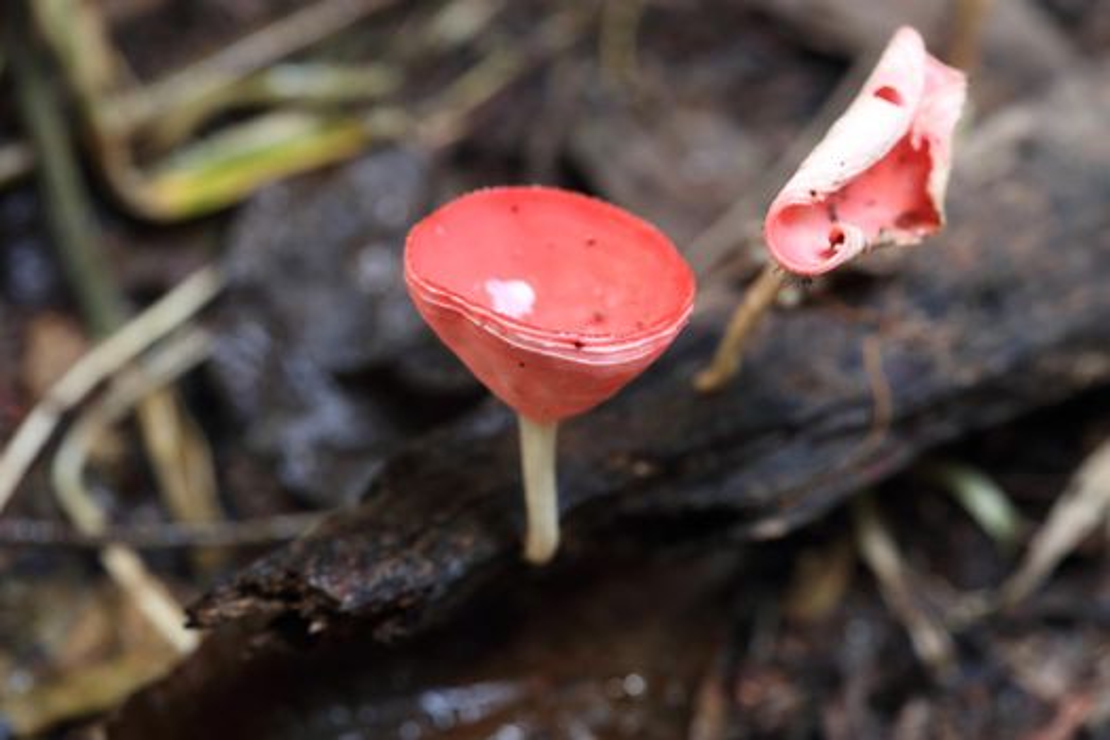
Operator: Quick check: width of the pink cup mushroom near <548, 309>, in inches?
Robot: 1.1 in
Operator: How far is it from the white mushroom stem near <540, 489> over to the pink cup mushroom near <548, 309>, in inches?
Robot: 0.8 in
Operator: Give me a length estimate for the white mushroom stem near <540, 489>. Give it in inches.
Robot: 0.6 in
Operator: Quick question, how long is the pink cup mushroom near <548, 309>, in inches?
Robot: 1.6 in
